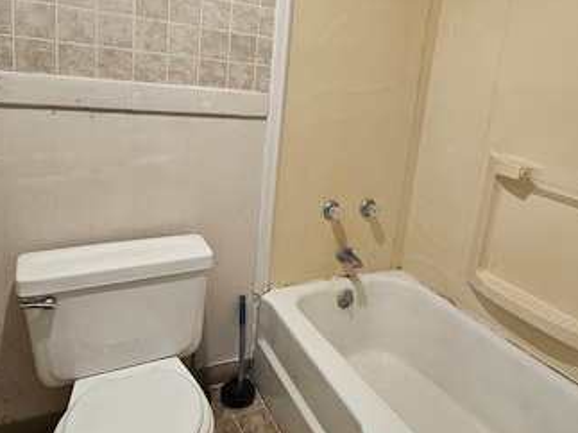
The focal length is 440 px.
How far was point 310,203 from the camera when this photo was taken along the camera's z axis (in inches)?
74.3

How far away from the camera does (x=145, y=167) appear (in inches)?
63.6

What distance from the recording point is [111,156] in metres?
1.57

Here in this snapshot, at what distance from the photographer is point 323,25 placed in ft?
5.38

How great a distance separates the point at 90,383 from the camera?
1497 millimetres

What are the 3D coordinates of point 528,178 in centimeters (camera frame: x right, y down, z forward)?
(88, -14, 150)

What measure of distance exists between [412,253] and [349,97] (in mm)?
822

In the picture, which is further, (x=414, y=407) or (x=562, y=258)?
(x=414, y=407)

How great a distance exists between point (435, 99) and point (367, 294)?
946mm

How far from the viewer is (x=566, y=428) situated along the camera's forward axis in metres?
1.42

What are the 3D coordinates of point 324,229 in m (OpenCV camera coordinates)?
(0.18, 0.05, 1.96)

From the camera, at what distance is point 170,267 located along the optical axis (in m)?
1.53

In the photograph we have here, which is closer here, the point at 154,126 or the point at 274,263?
the point at 154,126

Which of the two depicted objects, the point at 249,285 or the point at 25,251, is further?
the point at 249,285

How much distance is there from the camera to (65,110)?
4.81ft

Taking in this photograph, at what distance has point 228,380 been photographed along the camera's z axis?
6.66 ft

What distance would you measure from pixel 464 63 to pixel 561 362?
1200 millimetres

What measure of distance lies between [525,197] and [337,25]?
97cm

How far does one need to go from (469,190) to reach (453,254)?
0.98 ft

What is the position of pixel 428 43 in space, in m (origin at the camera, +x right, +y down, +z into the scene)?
(0.63, -0.78, 1.84)

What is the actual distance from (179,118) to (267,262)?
26.4 inches
